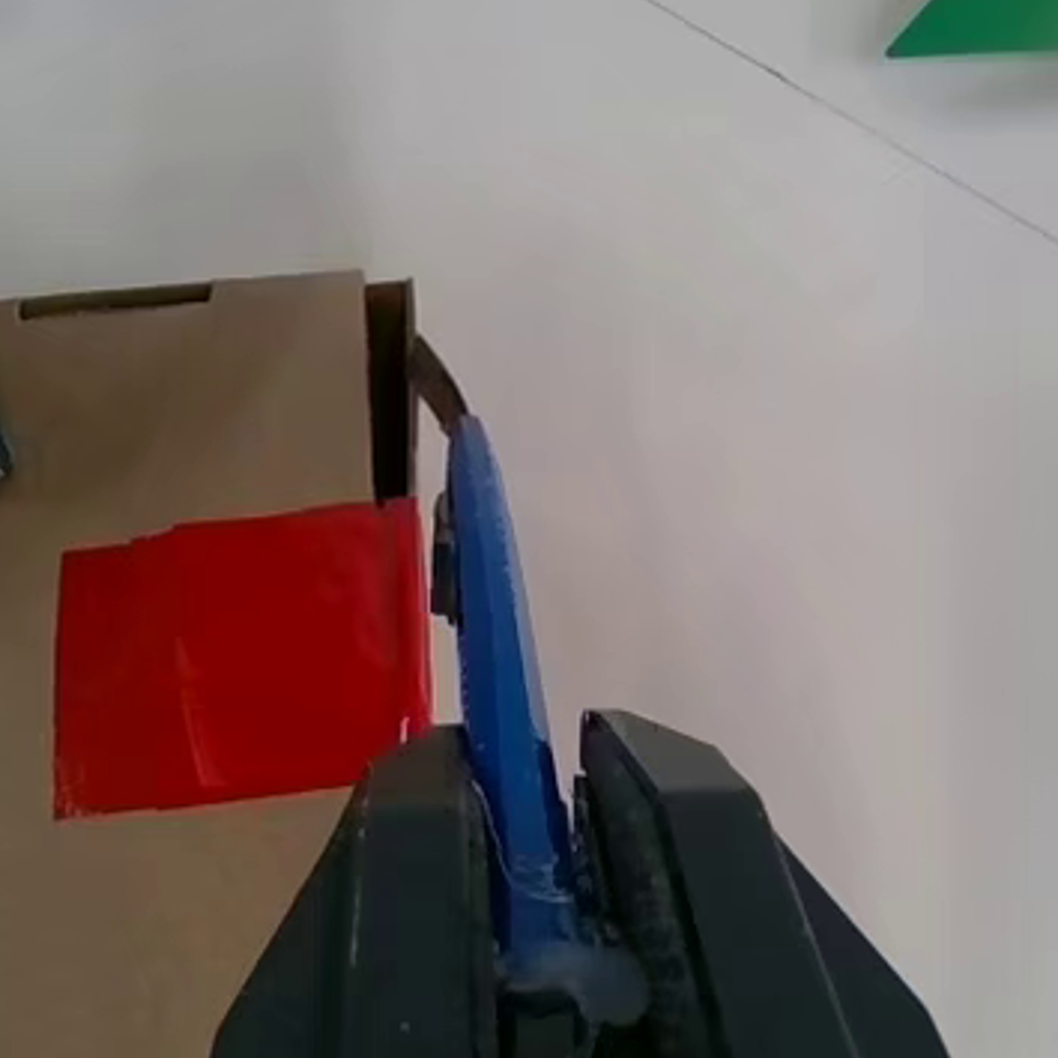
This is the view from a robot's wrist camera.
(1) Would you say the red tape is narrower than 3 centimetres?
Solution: Nope.
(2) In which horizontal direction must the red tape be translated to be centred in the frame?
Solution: right
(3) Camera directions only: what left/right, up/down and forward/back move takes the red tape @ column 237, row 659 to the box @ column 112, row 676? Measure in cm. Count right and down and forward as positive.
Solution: (-1.7, +0.2, +0.0)
